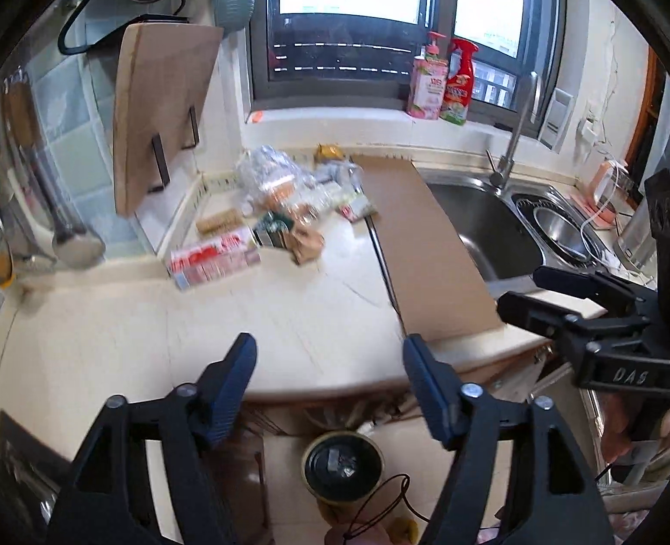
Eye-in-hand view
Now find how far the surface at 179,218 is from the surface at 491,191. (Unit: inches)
34
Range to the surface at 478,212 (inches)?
30
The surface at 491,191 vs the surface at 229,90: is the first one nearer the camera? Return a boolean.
False
